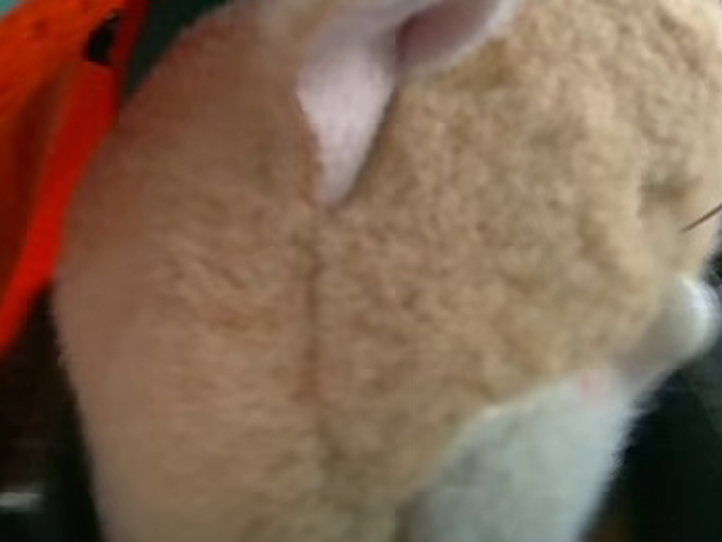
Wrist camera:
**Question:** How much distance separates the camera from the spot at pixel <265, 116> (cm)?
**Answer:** 5.5 cm

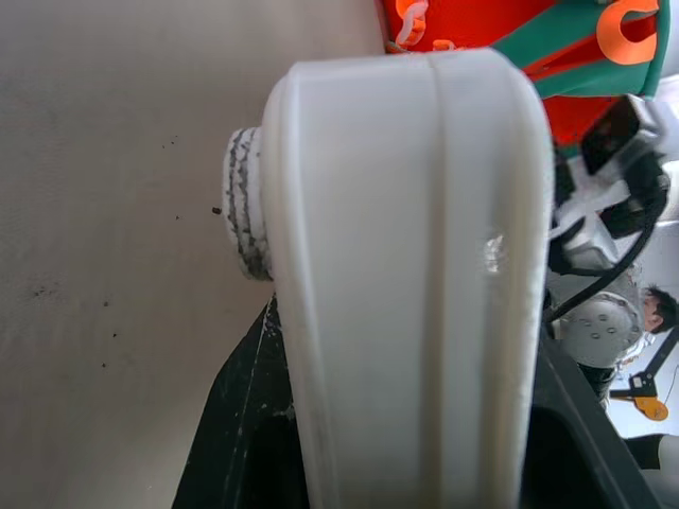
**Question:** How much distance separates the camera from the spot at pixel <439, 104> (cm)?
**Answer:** 5.7 cm

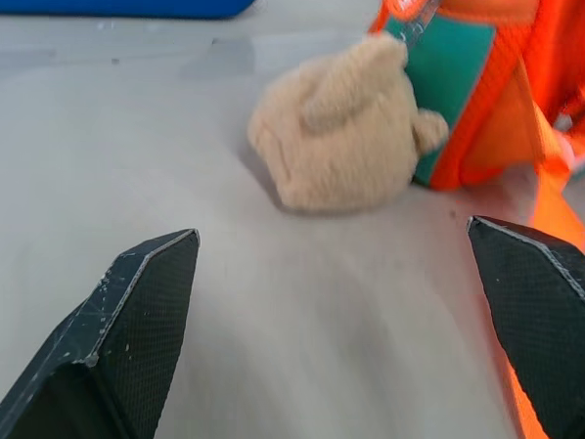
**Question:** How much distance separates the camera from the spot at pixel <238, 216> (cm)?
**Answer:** 18.5 cm

